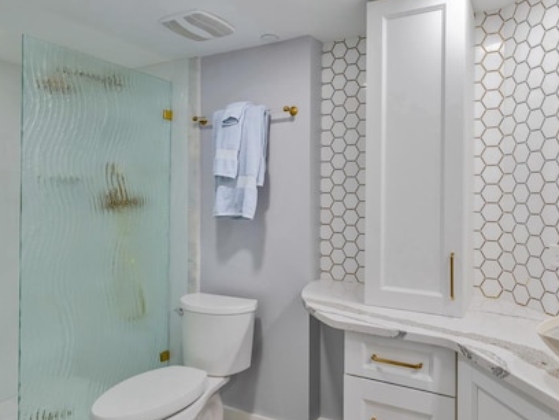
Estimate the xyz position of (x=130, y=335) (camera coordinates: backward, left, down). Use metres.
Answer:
(-2.32, 0.81, 0.71)

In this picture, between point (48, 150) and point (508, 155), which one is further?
point (48, 150)

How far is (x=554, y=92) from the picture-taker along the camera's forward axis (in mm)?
1250

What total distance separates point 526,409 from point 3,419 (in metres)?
2.84

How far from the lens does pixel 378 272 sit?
1.52 m

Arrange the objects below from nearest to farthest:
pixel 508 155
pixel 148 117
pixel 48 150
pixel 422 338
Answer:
1. pixel 422 338
2. pixel 508 155
3. pixel 48 150
4. pixel 148 117

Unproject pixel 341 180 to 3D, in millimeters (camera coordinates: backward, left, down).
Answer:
(-1970, -349, -161)

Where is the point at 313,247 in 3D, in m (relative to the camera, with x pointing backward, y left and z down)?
(-1.98, -0.19, 0.20)

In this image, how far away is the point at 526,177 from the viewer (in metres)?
1.38

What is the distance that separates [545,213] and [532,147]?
0.88 feet

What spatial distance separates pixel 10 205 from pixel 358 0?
2.53m

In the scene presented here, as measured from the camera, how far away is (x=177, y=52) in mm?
2304

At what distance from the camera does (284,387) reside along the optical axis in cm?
206

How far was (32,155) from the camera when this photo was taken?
183 centimetres

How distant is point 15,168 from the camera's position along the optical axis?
2731mm

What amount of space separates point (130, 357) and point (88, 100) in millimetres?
1421

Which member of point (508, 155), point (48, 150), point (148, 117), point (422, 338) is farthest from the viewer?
point (148, 117)

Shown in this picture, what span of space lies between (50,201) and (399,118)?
163 centimetres

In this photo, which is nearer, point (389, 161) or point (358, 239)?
point (389, 161)

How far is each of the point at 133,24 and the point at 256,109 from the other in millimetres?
715

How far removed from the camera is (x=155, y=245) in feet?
7.95

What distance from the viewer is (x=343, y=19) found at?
170 centimetres
